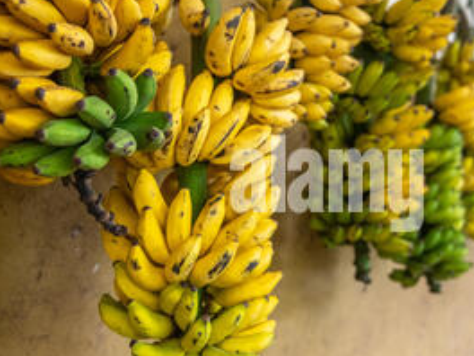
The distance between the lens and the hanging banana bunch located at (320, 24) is 62.0 inches.
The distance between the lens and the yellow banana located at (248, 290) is 51.8 inches.
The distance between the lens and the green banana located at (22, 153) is 43.3 inches.
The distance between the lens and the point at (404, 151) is 74.0 inches.
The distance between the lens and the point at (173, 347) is 49.6 inches.
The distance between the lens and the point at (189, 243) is 47.1 inches.
